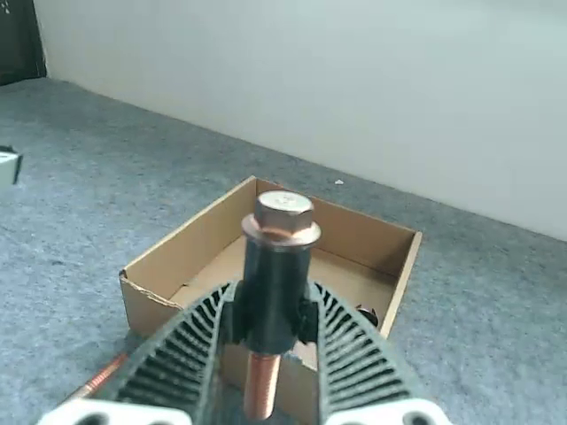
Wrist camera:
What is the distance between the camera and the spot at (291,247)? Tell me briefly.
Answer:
The depth is 4.0 in.
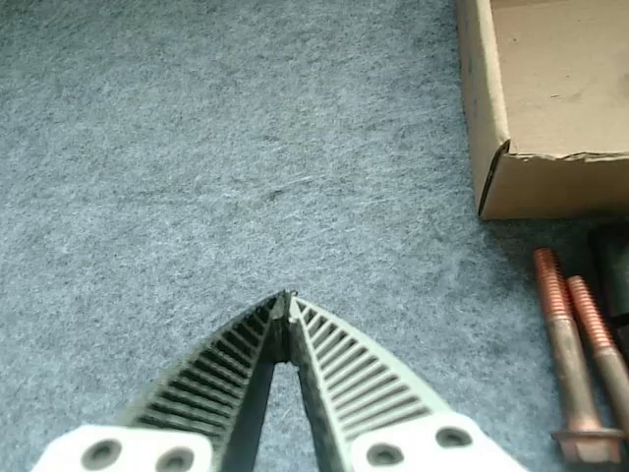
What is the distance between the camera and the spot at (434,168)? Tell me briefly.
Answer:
The depth is 8.0 in.
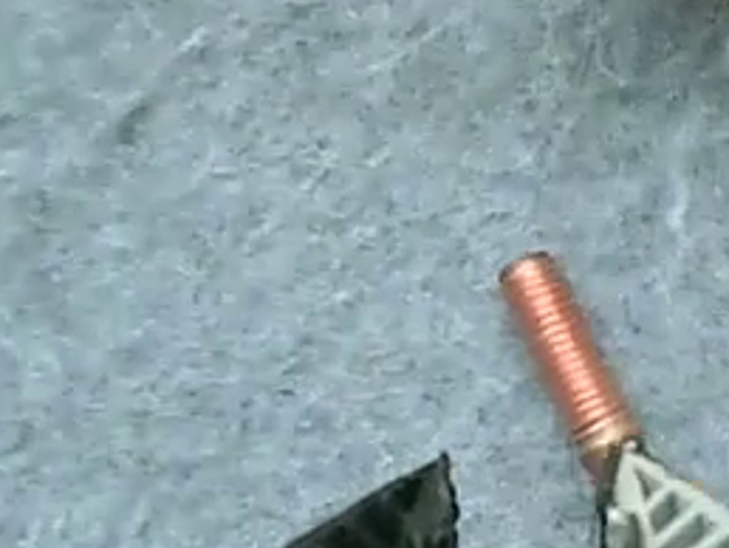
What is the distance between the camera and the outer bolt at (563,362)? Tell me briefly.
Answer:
The depth is 7.2 in.
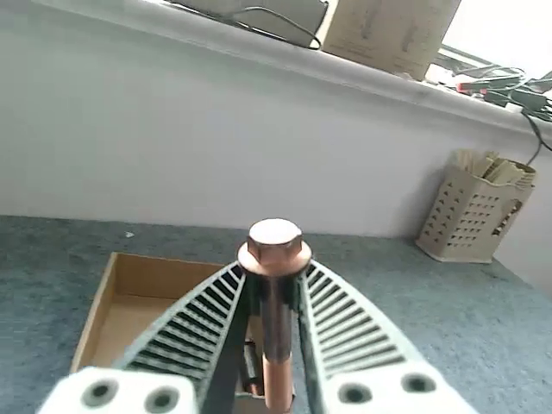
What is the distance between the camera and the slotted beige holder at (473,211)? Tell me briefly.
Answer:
The depth is 23.9 in.
